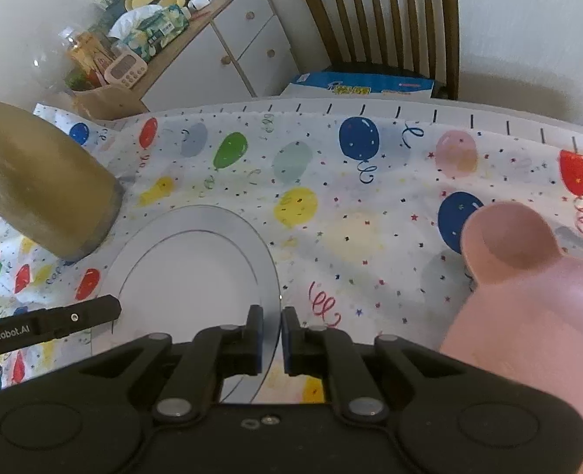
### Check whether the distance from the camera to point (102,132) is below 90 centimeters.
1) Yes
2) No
1)

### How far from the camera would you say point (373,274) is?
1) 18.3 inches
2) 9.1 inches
2)

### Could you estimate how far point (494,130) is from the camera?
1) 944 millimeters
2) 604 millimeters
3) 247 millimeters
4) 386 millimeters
3)

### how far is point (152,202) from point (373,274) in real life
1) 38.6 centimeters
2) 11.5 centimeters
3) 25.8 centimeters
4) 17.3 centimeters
3)

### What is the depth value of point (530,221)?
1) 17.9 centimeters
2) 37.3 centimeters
1)

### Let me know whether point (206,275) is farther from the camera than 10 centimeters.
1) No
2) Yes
2)

